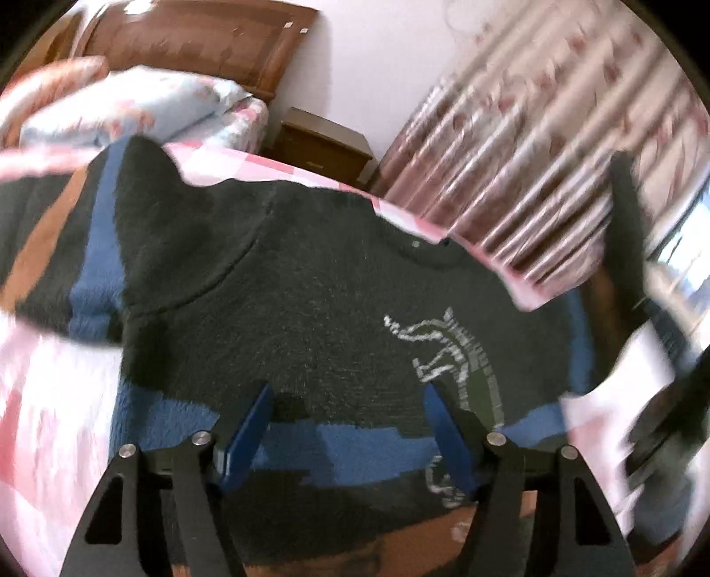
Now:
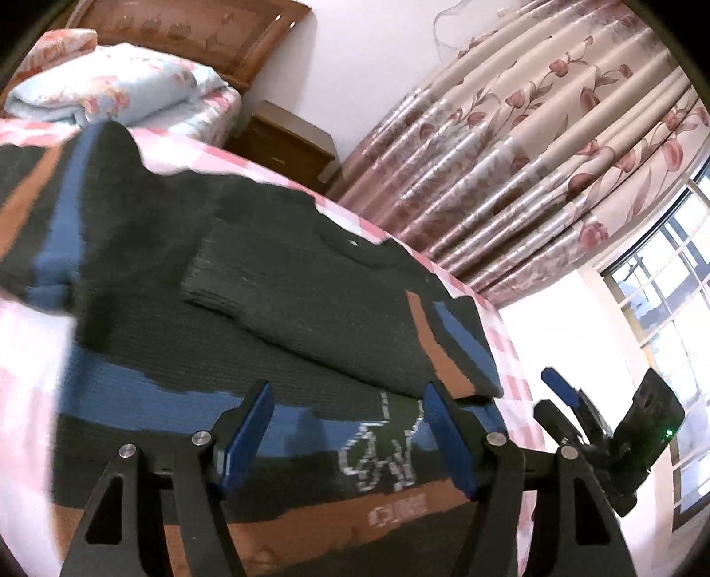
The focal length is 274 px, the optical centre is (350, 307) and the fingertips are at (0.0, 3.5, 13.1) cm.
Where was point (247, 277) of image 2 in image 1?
[311, 290]
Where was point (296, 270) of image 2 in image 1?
[363, 278]
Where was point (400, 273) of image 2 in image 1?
[465, 274]
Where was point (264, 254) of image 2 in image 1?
[327, 264]
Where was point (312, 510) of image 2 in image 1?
[406, 533]
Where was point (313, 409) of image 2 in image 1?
[396, 427]
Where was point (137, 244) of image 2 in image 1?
[183, 263]
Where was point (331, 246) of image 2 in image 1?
[394, 250]
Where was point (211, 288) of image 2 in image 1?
[270, 305]
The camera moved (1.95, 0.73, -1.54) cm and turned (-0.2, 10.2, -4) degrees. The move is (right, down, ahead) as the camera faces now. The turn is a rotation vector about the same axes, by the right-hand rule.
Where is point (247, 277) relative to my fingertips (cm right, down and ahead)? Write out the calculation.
In image 1: (311, 290)
Lens distortion: too large to triangulate
Estimated depth ≈ 20.0 cm
Right of the camera ≈ -7.9 cm
Down from the camera ≈ -2.3 cm
From the fingertips = (right, down, depth) - fingertips = (-7.9, -2.3, 20.0) - (0.0, 3.5, 13.1) = (-7.9, -5.8, 6.9) cm
Between the fingers? no
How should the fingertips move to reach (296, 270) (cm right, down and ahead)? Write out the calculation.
In image 1: (363, 278)
Lens distortion: too large to triangulate
Estimated depth ≈ 24.1 cm
Right of the camera ≈ -4.9 cm
Down from the camera ≈ -3.3 cm
From the fingertips = (right, down, depth) - fingertips = (-4.9, -3.3, 24.1) - (0.0, 3.5, 13.1) = (-4.9, -6.8, 11.0) cm
Between the fingers? no
